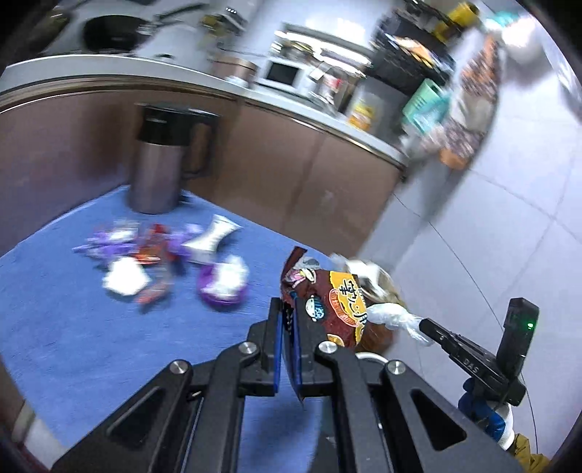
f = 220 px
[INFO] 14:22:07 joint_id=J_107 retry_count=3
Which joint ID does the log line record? The log line records joint ID J_107.
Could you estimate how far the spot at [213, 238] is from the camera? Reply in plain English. As far as I can tell, the spot at [213, 238] is 38.3 centimeters from the camera.
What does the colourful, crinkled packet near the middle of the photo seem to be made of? Thin plastic or foil
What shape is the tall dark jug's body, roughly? Cylindrical
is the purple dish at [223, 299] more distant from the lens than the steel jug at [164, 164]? No
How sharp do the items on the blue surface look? Blurry, with doubled edges
